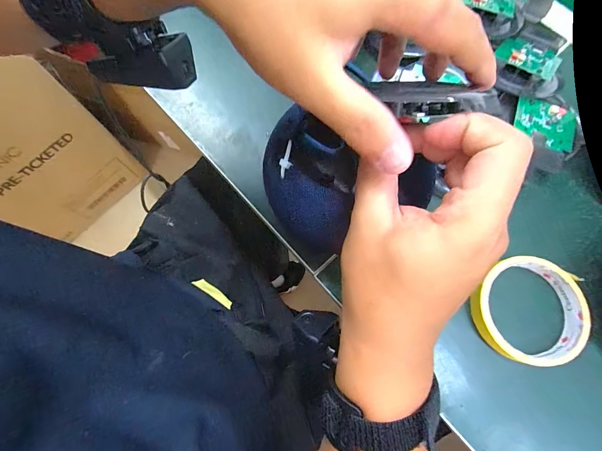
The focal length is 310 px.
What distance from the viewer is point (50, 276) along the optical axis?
242 mm

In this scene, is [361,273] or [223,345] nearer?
[361,273]

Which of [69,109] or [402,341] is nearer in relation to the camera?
[402,341]

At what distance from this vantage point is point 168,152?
116.7 cm

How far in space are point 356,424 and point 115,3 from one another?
0.879 ft

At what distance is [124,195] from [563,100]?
1.203 metres

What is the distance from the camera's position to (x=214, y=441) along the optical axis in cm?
27.6

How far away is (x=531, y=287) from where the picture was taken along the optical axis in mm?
286

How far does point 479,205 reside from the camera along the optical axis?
0.136m

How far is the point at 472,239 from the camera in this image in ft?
0.457

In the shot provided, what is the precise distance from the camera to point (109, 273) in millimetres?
288

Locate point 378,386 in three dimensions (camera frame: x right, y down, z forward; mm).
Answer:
(43, 89, 174)

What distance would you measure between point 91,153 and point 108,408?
0.906m

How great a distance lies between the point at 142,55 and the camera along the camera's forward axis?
0.211 meters

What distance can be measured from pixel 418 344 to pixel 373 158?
10.2 cm

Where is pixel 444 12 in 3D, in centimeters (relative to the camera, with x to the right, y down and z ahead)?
(6.5, -9.7, 14.2)

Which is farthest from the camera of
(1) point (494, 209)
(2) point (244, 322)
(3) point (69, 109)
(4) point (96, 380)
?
(3) point (69, 109)

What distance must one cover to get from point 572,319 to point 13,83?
1.106 metres

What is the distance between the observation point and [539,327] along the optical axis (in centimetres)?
27.5

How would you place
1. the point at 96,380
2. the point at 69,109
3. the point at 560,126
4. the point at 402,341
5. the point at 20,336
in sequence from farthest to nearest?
the point at 69,109 → the point at 560,126 → the point at 96,380 → the point at 20,336 → the point at 402,341

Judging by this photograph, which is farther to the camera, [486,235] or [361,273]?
[361,273]

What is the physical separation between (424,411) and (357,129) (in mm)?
160

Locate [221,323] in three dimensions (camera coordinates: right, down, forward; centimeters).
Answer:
(-9.8, 12.1, 38.7)
